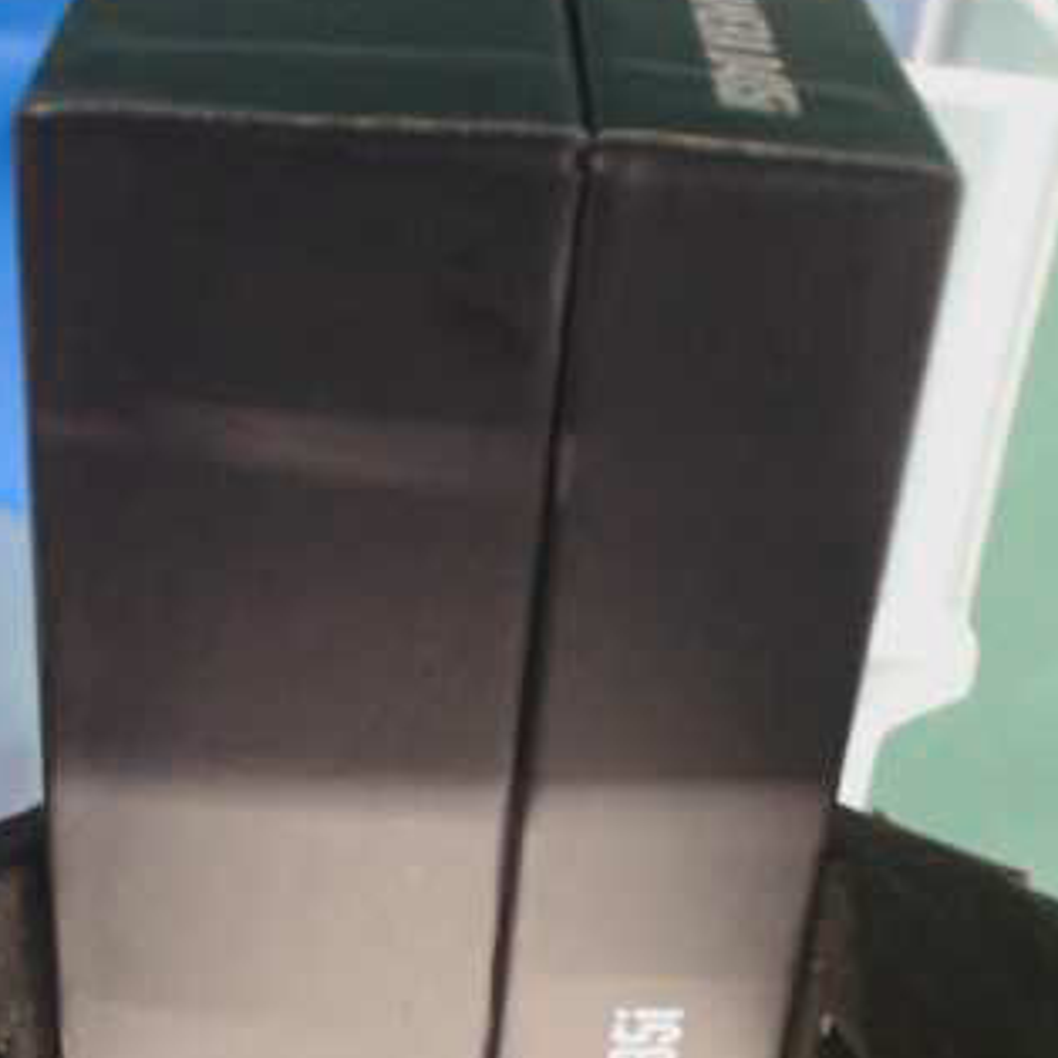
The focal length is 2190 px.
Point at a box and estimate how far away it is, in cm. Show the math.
Location: (476, 793)
Endpoints: (45, 727), (847, 727)
Apparent size = 847 - 45 = 802 px
Actual size ≈ 4.7 cm
Distance from the camera = focal length · actual size / apparent size = 2190 · 4.7 / 802 = 12.8 cm
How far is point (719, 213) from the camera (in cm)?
10.7
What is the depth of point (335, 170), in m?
0.11
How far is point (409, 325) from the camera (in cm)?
11.0
